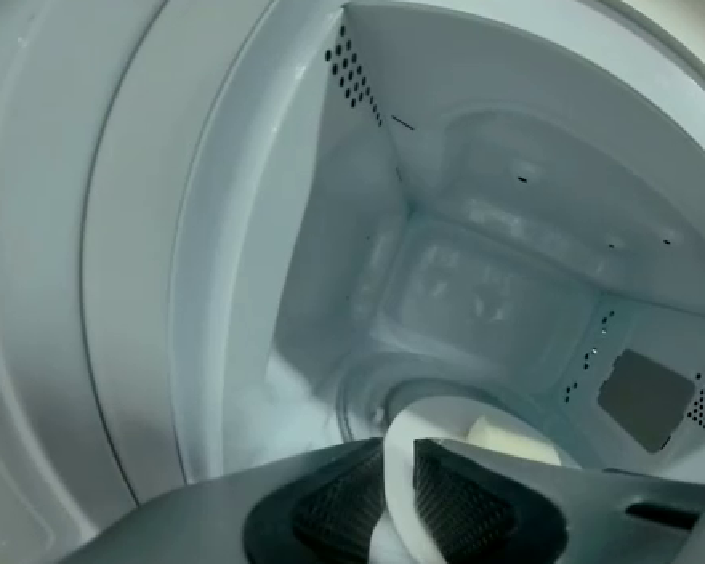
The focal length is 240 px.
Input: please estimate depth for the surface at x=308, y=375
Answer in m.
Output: Roughly 0.166m from the viewpoint.
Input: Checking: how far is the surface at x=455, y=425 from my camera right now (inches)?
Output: Estimated at 4.9in.
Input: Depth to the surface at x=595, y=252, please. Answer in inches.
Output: Looks like 6.7in.
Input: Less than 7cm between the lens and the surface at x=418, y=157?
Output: no
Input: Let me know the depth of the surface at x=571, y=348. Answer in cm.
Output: Around 23.5cm.
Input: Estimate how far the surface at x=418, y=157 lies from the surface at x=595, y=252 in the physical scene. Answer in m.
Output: Around 0.201m.
